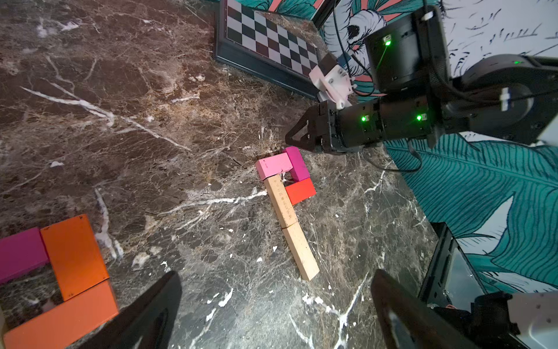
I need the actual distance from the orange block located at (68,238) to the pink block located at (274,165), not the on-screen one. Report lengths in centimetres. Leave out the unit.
24.1
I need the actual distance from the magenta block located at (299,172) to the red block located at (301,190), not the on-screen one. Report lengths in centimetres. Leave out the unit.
3.2
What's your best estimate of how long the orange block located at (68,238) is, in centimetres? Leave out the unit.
6.0
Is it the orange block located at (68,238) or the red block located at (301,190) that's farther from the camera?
red block
